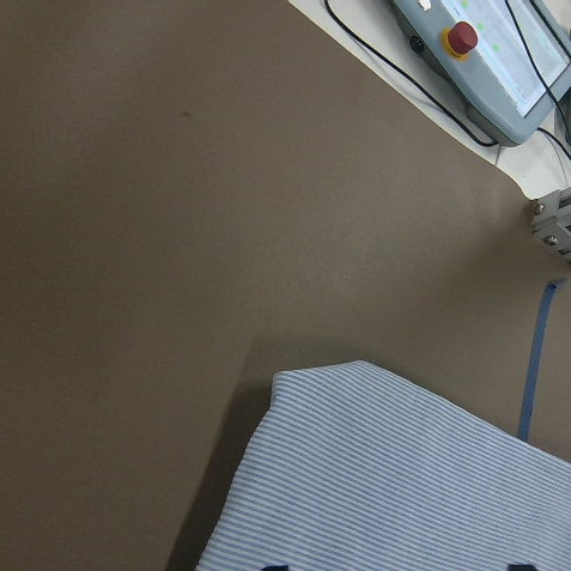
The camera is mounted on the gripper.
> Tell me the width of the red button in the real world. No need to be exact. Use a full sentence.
The estimated width of the red button is 3 cm.
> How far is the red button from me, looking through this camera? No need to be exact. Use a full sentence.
The camera sees the red button at a depth of 54 cm.
